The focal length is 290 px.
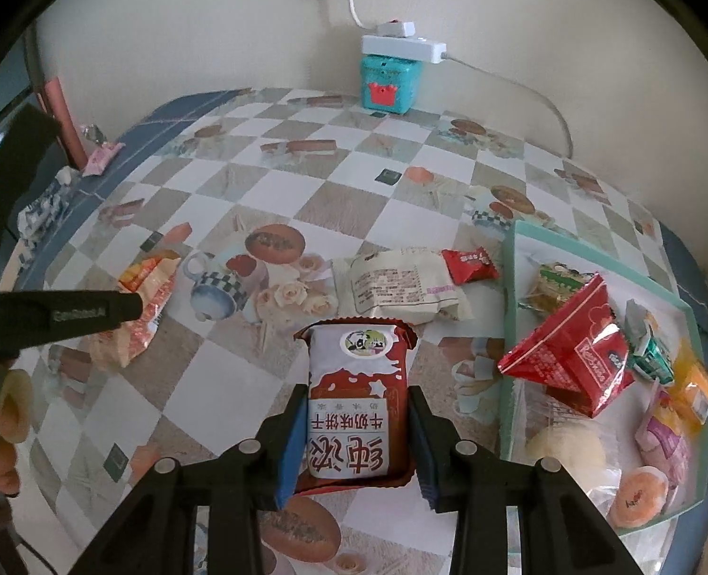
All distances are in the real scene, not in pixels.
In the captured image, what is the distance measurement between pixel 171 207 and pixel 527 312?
0.34m

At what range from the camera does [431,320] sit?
182 mm

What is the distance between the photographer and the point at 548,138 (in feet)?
1.15

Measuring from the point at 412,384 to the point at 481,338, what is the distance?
6.0cm

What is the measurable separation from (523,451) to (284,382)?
141mm

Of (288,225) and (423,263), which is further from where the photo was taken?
(288,225)

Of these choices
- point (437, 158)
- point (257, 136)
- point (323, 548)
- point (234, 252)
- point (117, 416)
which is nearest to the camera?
point (323, 548)

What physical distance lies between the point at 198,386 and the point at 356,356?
0.391ft

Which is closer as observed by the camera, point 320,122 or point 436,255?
point 436,255

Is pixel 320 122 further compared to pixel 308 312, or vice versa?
pixel 320 122

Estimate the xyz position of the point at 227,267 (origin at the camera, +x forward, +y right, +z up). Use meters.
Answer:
(0.216, -0.100, 0.017)

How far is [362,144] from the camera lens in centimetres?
31.8

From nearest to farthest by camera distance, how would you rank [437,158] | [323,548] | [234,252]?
[323,548], [234,252], [437,158]

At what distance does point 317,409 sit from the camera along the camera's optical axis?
0.333ft

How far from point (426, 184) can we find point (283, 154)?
0.17m

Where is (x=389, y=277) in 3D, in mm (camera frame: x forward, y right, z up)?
(187, 23, 7)

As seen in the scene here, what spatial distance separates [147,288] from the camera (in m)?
0.17

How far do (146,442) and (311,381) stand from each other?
14.0 cm

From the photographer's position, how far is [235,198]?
0.26 meters

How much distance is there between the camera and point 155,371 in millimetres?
166

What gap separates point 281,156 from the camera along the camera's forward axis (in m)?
0.31

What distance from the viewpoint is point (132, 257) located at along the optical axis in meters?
0.23

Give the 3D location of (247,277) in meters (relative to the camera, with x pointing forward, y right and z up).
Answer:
(0.210, -0.080, 0.009)
